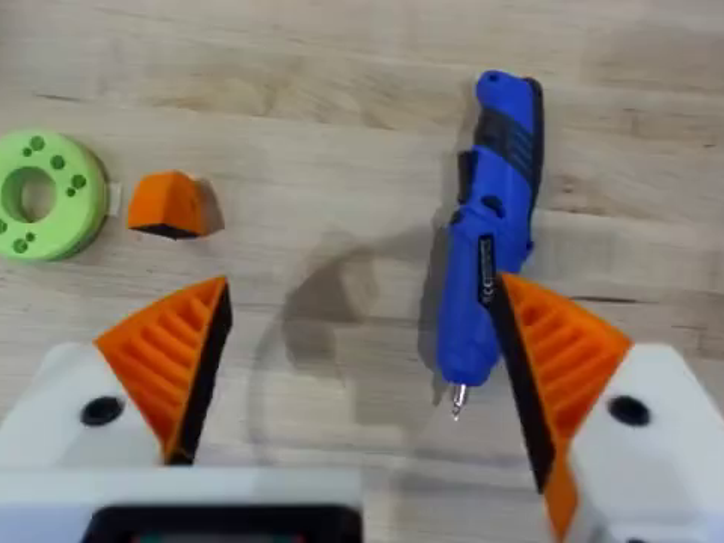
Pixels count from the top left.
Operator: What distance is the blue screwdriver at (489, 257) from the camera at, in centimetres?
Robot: Around 34.5 centimetres.
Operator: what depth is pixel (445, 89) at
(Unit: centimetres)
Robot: Pixel (445, 89) sits about 39.1 centimetres away.
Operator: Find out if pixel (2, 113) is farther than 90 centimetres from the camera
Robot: no
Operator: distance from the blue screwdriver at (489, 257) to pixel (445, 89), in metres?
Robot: About 0.130 metres.
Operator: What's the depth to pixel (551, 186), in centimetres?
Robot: About 39.1 centimetres.
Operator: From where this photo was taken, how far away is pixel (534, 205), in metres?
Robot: It's about 0.390 metres away.
